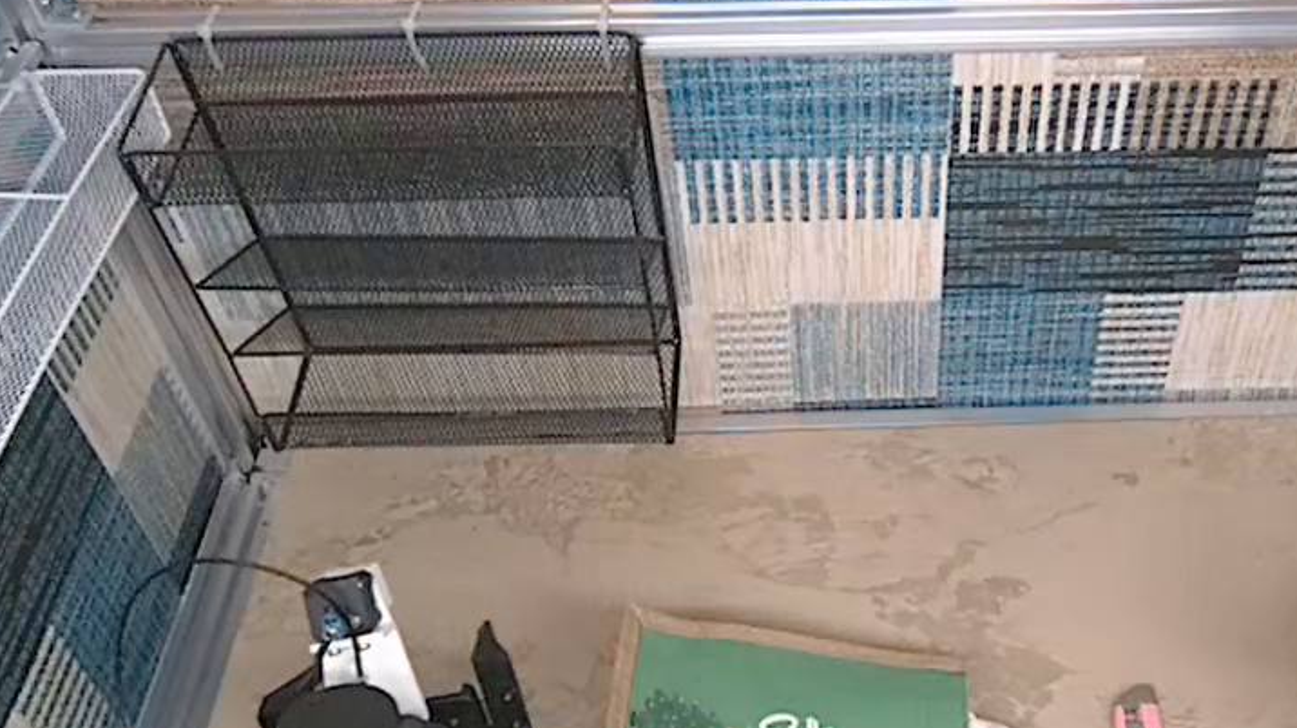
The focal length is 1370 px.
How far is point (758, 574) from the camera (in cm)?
111.7
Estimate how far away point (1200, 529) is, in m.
1.208
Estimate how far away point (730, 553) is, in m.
1.147
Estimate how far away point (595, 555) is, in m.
1.152
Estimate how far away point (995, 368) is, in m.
1.244
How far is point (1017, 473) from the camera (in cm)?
119.5
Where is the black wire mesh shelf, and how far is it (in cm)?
(345, 232), 113.0 cm
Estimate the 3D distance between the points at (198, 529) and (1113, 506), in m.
0.803
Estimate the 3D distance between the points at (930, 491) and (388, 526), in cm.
46.1
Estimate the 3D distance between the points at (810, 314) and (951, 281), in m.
0.125
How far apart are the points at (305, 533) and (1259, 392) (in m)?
0.857
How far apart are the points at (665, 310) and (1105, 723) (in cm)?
48.7
